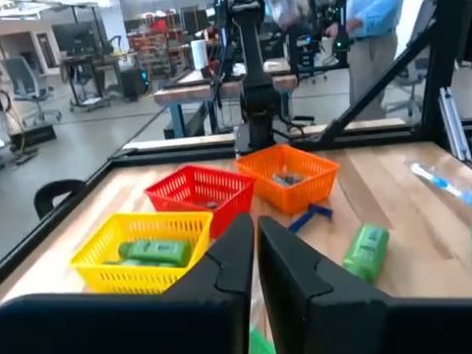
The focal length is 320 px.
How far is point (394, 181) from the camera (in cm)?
54.7
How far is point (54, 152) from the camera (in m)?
3.753
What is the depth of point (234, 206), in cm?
47.5
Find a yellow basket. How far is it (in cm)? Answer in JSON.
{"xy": [129, 226], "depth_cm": 45.6}
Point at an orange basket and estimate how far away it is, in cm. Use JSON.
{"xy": [277, 158], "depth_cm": 61.4}
